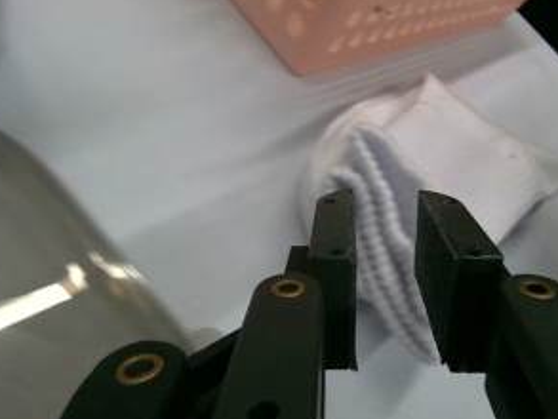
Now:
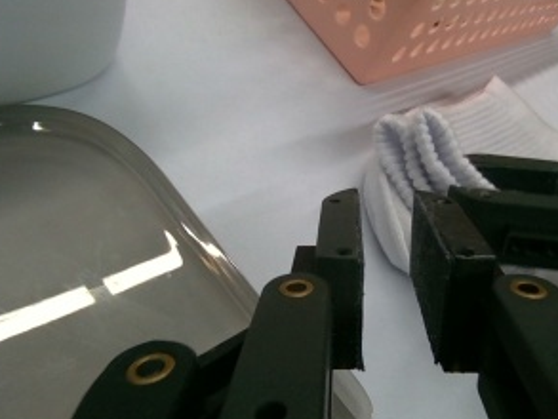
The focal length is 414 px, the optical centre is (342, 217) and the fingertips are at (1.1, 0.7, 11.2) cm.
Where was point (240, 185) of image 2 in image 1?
[156, 190]
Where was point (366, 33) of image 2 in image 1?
[300, 21]
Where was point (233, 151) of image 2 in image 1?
[148, 151]
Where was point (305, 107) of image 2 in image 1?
[234, 101]
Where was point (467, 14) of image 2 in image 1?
[409, 2]
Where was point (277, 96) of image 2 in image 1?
[202, 87]
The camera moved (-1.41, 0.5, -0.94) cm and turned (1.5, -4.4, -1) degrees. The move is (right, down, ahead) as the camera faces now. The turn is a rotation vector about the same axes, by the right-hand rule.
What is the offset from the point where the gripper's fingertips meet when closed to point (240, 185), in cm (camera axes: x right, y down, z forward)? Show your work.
In image 1: (156, 190)
Lens distortion: small
Without the rotation = (156, 190) rotated by (-1.5, 4.4, 1) degrees = (194, 199)
Shift in x = 194 - 240 = -46 px
Pixels from centre = 194 - 342 = -148 px
Depth = (focal length · move right - pixels from centre · move ahead) / shift = (414 · (-1.41) - (-148) · (-0.94)) / (-46) = (-583.74 - 139.12) / (-46) = -722.86 / (-46) = 15.7 cm
Right of the camera = (x - centre x) · depth / focal length = (240 - 342) · 15.7 / 414 = -3.9 cm
Down from the camera = (y - centre y) · depth / focal length = (185 - 217) · 15.7 / 414 = -1.2 cm
From the fingertips = (right, down, depth) - fingertips = (-3.9, -1.2, 15.7) - (1.1, 0.7, 11.2) = (-5.0, -1.9, 4.5) cm
Is that point where the fingertips would close? no
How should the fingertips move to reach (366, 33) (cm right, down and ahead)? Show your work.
In image 1: (300, 21)
Lens distortion: small
Without the rotation = (300, 21) rotated by (-1.5, 4.4, 1) degrees = (336, 35)
Shift in x = 336 - 366 = -30 px
Pixels from centre = 336 - 342 = -6 px
Depth = (focal length · move right - pixels from centre · move ahead) / shift = (414 · (-1.41) - (-6) · (-0.94)) / (-30) = (-583.74 - 5.64) / (-30) = -589.38 / (-30) = 19.6 cm
Right of the camera = (x - centre x) · depth / focal length = (366 - 342) · 19.6 / 414 = 1.1 cm
Down from the camera = (y - centre y) · depth / focal length = (33 - 217) · 19.6 / 414 = -8.7 cm
From the fingertips = (right, down, depth) - fingertips = (1.1, -8.7, 19.6) - (1.1, 0.7, 11.2) = (0.0, -9.4, 8.4) cm
Is that point where the fingertips would close? no
